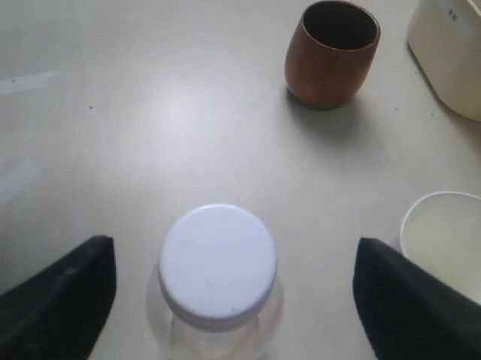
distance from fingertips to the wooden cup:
28.0 cm
